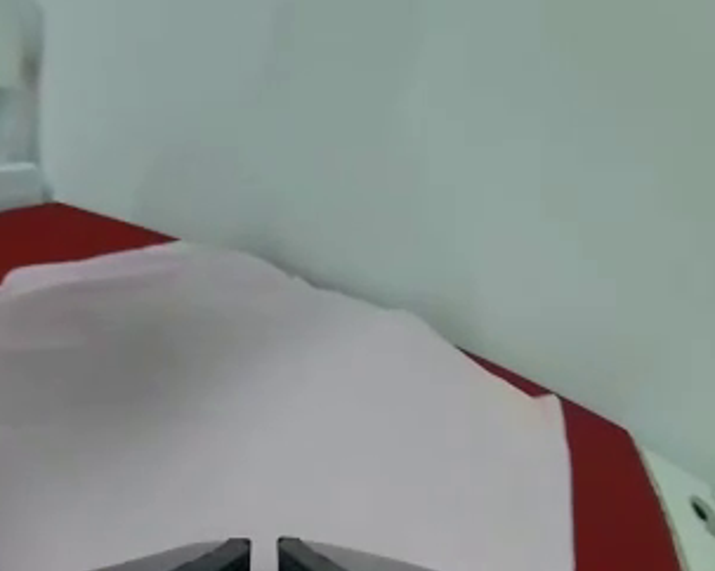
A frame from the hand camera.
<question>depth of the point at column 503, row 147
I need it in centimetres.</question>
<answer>~44.1 centimetres</answer>
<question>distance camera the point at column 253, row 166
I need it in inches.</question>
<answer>~20.9 inches</answer>
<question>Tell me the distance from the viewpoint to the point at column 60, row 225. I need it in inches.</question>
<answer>~20.4 inches</answer>
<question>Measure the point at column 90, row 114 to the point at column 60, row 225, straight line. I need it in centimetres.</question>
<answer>~25.3 centimetres</answer>
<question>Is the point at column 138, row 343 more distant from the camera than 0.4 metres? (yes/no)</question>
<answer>No</answer>
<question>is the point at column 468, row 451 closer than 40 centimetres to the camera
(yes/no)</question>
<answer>Yes</answer>
